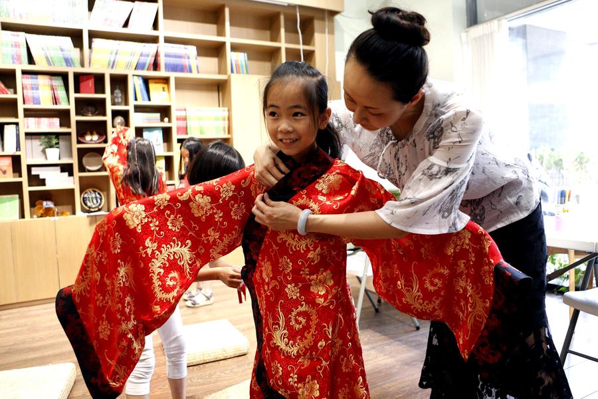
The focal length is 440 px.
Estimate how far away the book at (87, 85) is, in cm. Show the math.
Edge pixels: (86, 74), (86, 94)
True size ~ 17.9 cm
Apparent size = 94 - 74 = 20 px
Depth = focal length * true size / apparent size = 440 * 17.9 / 20 = 393.8 cm
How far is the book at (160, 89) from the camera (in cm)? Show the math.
Edge pixels: (159, 79), (159, 102)
True size ~ 23.3 cm
Apparent size = 102 - 79 = 23 px
Depth = focal length * true size / apparent size = 440 * 23.3 / 23 = 445.7 cm
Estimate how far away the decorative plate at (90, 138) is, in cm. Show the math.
Edge pixels: (77, 137), (105, 137)
True size ~ 26.3 cm
Apparent size = 105 - 77 = 28 px
Depth = focal length * true size / apparent size = 440 * 26.3 / 28 = 413.3 cm
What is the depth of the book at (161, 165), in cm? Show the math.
Edge pixels: (161, 156), (162, 174)
True size ~ 18.6 cm
Apparent size = sqrt((162 - 161)**2 + (174 - 156)**2) = 18 px
Depth = focal length * true size / apparent size = 440 * 18.6 / 18 = 454.7 cm
